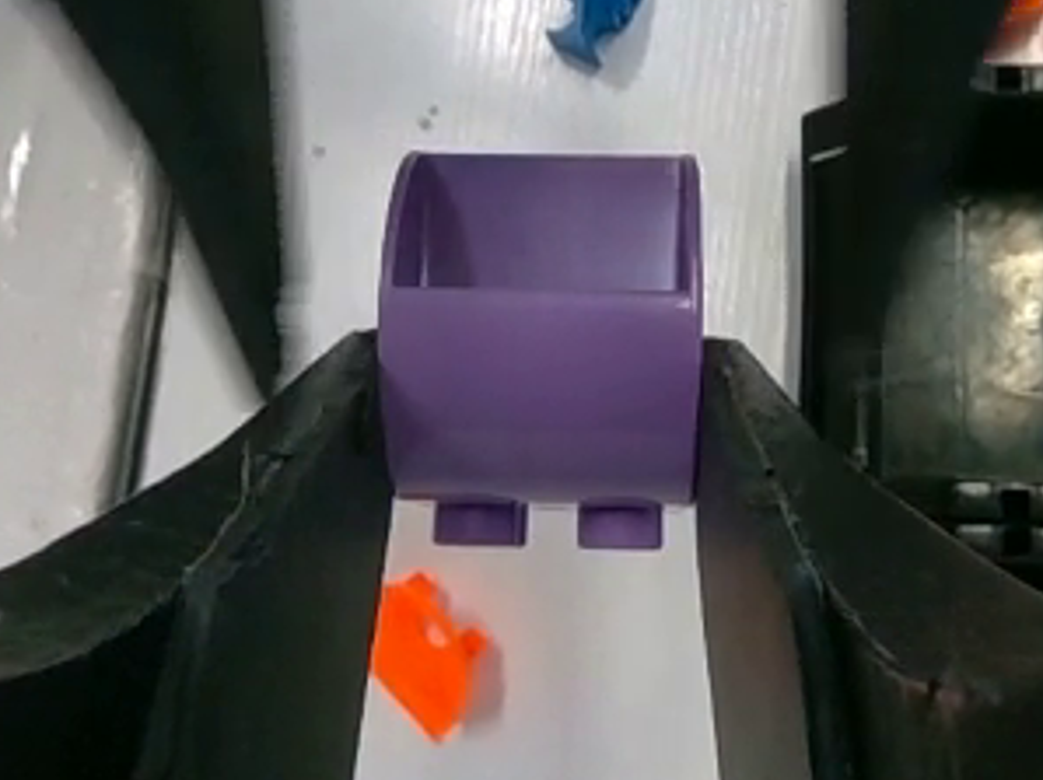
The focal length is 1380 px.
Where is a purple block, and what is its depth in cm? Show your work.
Pixel: (544, 274)
Opposite edges: (540, 159), (540, 501)
Size in the image = 501 - 159 = 342 px
Physical size ≈ 3.7 cm
Distance from the camera = focal length * physical size / size in the image = 1380 * 3.7 / 342 = 14.9 cm
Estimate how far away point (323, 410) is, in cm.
11.8
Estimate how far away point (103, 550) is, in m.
0.088
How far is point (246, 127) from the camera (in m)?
0.143
